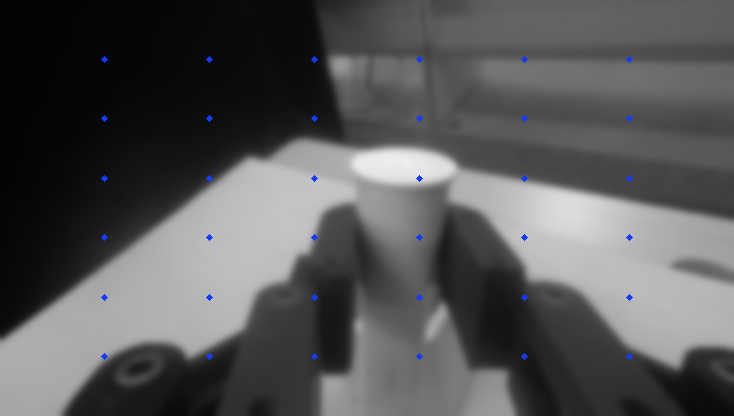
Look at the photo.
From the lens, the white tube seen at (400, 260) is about 8.6 centimeters away.
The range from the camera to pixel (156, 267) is 41.8 centimeters.
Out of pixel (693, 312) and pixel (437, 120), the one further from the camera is pixel (437, 120).
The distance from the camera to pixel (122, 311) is 37.7 centimeters.
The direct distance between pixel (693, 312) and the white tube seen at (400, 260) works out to 29.5 centimeters.
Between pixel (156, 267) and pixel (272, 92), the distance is 82.0 centimeters.
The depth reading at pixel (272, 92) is 112.6 centimeters.
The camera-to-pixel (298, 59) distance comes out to 119.2 centimeters.
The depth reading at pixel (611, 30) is 127.6 centimeters.
